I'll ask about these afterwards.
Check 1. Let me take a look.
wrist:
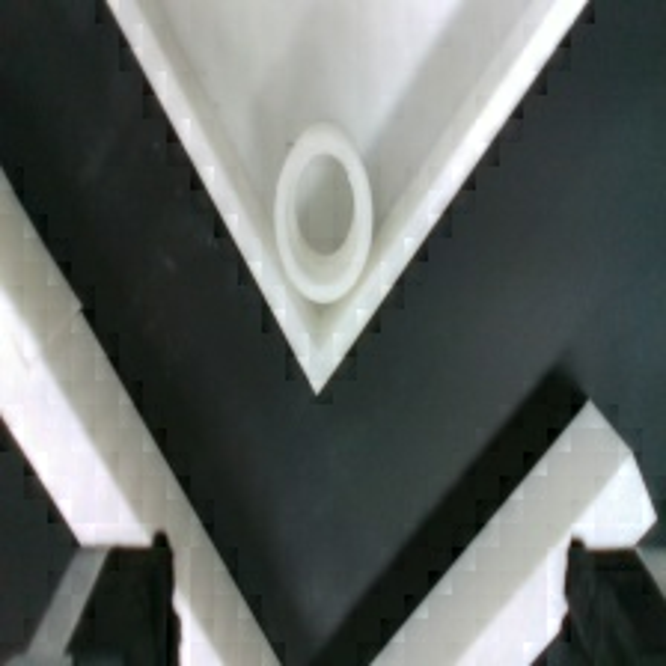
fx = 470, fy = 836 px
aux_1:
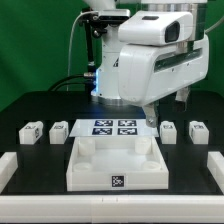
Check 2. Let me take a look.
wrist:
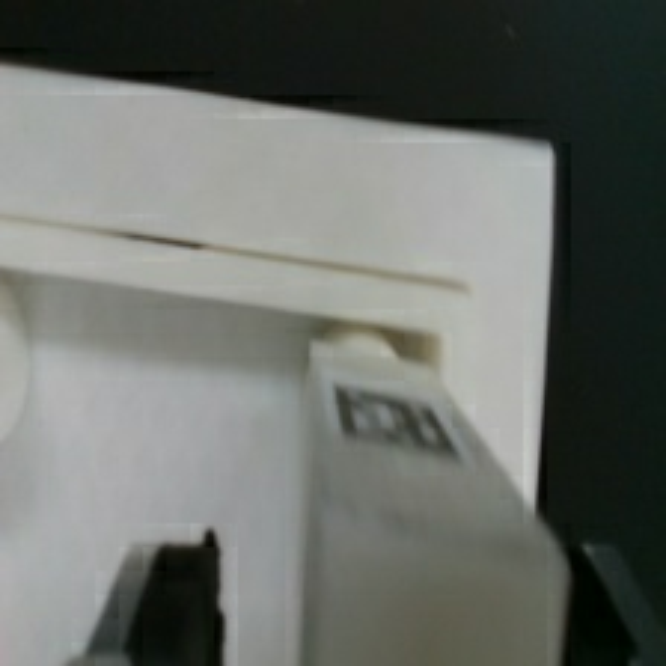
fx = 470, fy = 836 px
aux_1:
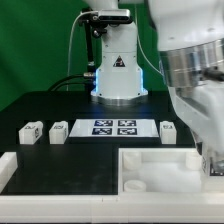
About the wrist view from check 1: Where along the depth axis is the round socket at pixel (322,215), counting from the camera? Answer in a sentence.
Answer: The camera is 18.3 centimeters from the round socket at pixel (322,215).
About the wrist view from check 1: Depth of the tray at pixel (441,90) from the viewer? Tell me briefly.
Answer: Looks like 17.7 centimeters.
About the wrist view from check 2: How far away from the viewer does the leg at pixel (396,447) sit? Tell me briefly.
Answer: 7.7 centimeters, roughly.
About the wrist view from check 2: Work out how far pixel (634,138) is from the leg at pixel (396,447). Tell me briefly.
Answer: The distance is about 11.5 centimeters.
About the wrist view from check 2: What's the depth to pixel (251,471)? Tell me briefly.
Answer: Maybe 14.5 centimeters.
